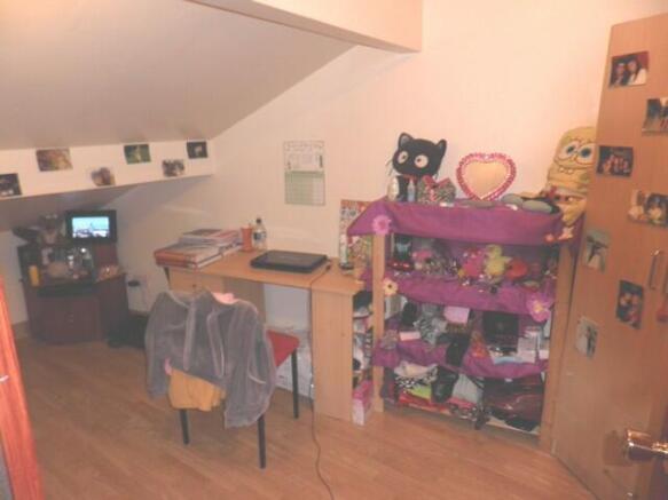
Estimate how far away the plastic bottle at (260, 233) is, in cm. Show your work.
Edges: (259, 216), (259, 249)
Physical size ~ 21.7 cm
Size in pixels = 249 - 216 = 33 px
Focal length ~ 460 px
Distance = focal length * physical size / size in pixels = 460 * 21.7 / 33 = 302.5 cm
